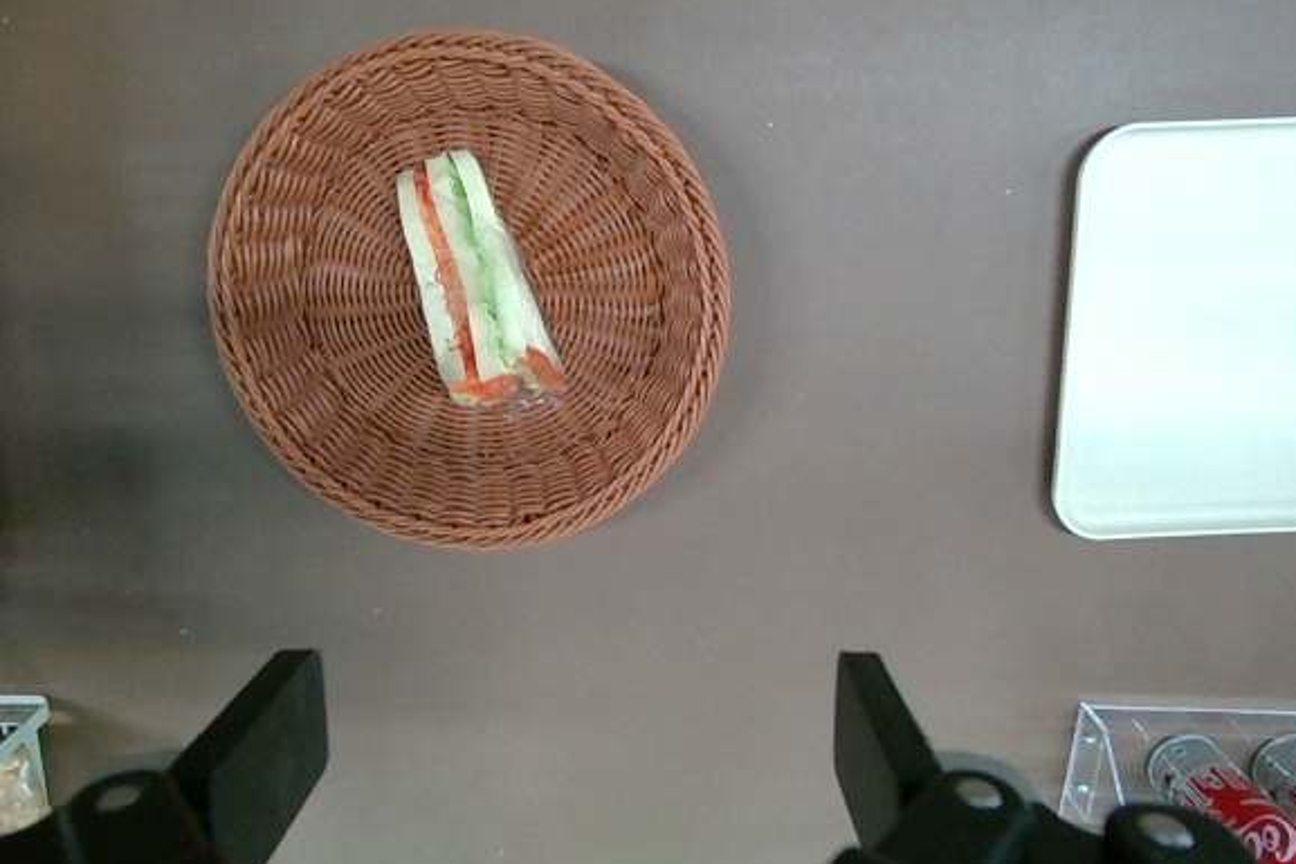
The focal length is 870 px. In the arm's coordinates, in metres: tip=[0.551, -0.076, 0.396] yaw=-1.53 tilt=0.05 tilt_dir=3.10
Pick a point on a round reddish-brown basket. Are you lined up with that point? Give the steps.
Round reddish-brown basket: at (313, 400)
Spot straight below the gripper: (631, 339)
Gap right in the picture ≈ -0.196 m
Gap up in the picture ≈ -0.033 m
Picture right, in the arm's axes = (cos(yaw), sin(yaw)) = (cos(-1.53), sin(-1.53)) = (0.041, -0.999)
Picture up, in the arm's axes = (-sin(yaw), cos(yaw)) = (0.999, 0.041)
Move = gap right × picture right + gap up × picture up = -0.196 × (0.041, -0.999) + (-0.033) × (0.999, 0.041) = (-0.041, 0.194) m
New position = tip + move = (0.551, -0.076) + (-0.041, 0.194) = (0.510, 0.118) m
Distance to move = √((-0.041)² + 0.194²) = 0.198 m
Lined up (within 0.02 m)? 0.198 ≥ 0.02, so no
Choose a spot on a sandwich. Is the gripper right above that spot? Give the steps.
Sandwich: at (475, 279)
Spot straight below the gripper: (631, 339)
Gap right in the picture ≈ -0.077 m
Gap up in the picture ≈ 0.046 m
Picture right, in the arm's axes = (cos(yaw), sin(yaw)) = (cos(-1.53), sin(-1.53)) = (0.041, -0.999)
Picture up, in the arm's axes = (-sin(yaw), cos(yaw)) = (0.999, 0.041)
Move = gap right × picture right + gap up × picture up = -0.077 × (0.041, -0.999) + 0.046 × (0.999, 0.041) = (0.043, 0.079) m
New position = tip + move = (0.551, -0.076) + (0.043, 0.079) = (0.594, 0.003) m
Distance to move = √(0.043² + 0.079²) = 0.090 m
Lined up (within 0.02 m)? 0.090 ≥ 0.02, so no
